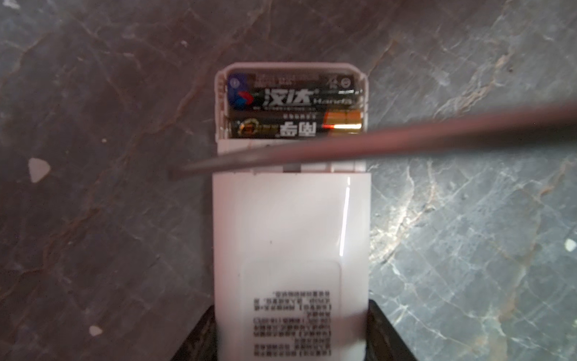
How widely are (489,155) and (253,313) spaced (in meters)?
0.11

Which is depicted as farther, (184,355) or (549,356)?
(549,356)

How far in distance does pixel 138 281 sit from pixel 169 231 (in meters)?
0.02

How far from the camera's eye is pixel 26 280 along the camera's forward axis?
0.10 metres

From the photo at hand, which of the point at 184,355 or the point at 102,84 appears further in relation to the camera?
the point at 102,84

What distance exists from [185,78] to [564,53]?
15.2 centimetres

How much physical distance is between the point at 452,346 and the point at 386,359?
0.177ft

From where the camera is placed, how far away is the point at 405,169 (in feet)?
0.32

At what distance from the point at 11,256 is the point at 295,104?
124 mm

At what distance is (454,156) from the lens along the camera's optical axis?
0.10 meters

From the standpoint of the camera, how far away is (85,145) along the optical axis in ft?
0.31

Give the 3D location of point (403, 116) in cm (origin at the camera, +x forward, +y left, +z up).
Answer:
(9.7, -4.6, 2.4)

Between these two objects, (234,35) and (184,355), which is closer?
(184,355)

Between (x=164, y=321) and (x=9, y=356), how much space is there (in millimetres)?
63

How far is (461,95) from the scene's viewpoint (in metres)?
0.10

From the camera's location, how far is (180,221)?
97mm

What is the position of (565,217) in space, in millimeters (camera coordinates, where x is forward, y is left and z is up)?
(100, -114, -14)

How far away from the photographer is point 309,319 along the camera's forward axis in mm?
82

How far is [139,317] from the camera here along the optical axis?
0.10 meters

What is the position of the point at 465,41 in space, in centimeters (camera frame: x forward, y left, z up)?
(9.7, -7.1, 5.2)

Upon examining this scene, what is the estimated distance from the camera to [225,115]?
0.09 metres
